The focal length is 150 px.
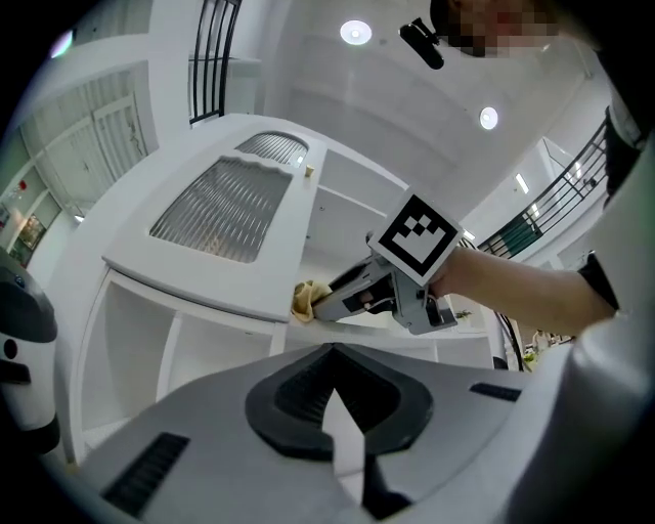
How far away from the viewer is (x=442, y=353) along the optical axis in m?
0.536

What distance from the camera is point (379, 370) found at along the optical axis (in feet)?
0.220

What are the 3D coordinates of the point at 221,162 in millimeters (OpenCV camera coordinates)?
(-242, -228, 266)

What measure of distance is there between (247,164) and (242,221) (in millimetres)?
181

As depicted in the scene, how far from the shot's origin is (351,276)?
0.224 meters

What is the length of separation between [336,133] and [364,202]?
3.409 metres

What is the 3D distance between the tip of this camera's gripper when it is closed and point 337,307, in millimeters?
66

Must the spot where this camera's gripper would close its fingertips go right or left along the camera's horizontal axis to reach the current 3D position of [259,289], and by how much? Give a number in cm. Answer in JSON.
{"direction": "left", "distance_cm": 9.4}

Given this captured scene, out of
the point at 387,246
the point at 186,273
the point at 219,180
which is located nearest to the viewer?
the point at 387,246

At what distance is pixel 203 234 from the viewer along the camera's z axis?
0.185 m

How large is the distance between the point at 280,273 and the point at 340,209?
279 mm

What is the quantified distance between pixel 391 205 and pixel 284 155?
543 millimetres

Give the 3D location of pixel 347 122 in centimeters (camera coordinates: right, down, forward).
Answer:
(38.0, -308.5, 264.3)

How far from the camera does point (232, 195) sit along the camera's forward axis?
24.0cm

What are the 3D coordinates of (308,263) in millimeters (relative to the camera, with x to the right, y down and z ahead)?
(-73, -2, 527)

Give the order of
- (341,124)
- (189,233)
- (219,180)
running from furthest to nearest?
(341,124) > (219,180) > (189,233)

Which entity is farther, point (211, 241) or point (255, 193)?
point (255, 193)

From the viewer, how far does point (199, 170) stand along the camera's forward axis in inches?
8.95

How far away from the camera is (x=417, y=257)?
12.0 cm

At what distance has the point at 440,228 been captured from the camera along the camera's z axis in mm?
111

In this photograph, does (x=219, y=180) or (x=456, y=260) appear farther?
(x=219, y=180)

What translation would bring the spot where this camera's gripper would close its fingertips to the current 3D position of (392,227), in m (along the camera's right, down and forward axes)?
(0.044, -0.084, 0.012)

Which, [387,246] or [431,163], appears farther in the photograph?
[431,163]

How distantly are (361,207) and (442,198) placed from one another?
4759mm

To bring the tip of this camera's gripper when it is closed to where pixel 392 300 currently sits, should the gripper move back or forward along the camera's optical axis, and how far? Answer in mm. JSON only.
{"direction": "forward", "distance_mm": 53}

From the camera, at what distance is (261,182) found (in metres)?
0.281

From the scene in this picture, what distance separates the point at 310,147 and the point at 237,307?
0.514 metres
